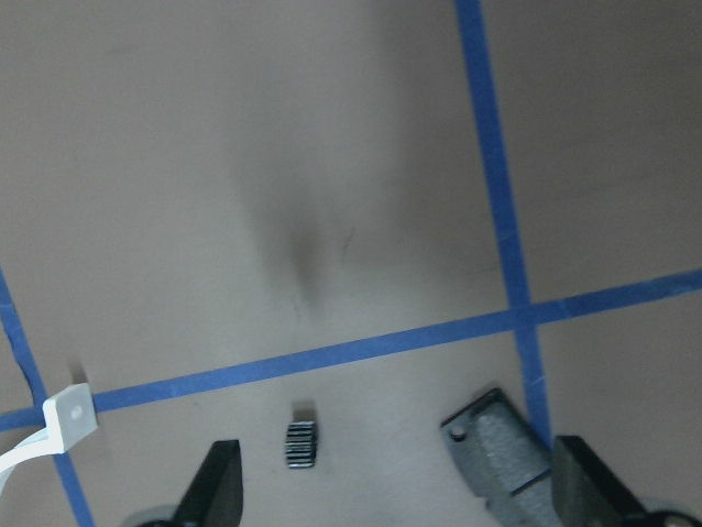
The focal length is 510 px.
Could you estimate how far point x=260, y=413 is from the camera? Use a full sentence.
The distance between the lens and point x=260, y=413 is 25.3 cm.
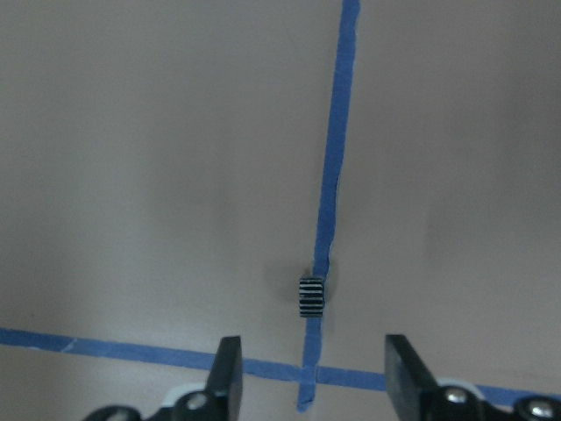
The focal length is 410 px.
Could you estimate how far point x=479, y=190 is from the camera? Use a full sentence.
The distance between the lens and point x=479, y=190 is 21.6 cm.
